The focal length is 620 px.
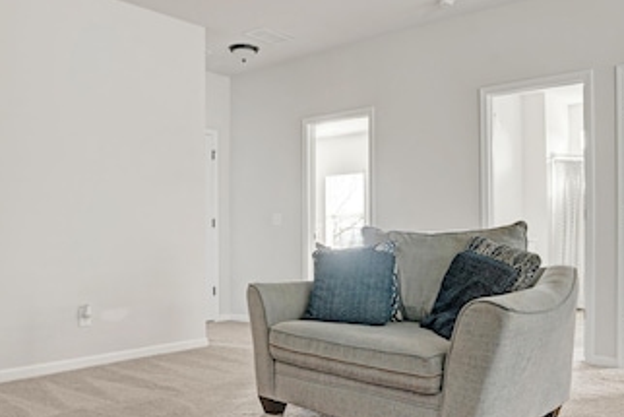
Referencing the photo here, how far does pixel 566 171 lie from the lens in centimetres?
758

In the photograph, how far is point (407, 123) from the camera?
5238 millimetres

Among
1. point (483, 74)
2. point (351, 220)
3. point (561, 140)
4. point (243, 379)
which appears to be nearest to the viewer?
point (243, 379)

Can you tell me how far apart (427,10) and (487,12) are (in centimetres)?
46

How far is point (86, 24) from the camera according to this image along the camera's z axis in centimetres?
453

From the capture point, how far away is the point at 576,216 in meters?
7.60

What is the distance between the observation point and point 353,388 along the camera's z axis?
105 inches

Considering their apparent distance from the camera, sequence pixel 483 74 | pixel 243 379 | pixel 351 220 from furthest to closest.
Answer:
pixel 351 220 > pixel 483 74 > pixel 243 379

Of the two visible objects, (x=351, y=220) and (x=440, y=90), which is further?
(x=351, y=220)

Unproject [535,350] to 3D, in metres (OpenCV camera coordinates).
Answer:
(0.93, 0.59, 2.47)

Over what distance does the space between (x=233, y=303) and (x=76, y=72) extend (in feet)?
9.98

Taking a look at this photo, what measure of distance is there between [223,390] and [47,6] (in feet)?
9.17

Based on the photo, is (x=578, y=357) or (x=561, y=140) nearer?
(x=578, y=357)

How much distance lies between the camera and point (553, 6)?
14.5ft

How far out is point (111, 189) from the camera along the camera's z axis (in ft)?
15.2

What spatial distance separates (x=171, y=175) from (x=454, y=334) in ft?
10.5

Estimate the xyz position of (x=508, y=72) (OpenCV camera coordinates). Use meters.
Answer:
(1.49, -1.02, 4.62)

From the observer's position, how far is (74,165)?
174 inches

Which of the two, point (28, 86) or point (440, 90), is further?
point (440, 90)

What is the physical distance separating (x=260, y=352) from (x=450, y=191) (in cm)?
247

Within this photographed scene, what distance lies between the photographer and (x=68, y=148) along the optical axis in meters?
4.39

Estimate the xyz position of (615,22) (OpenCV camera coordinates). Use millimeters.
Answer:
(2070, -1263, 4133)

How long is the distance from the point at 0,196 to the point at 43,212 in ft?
0.92
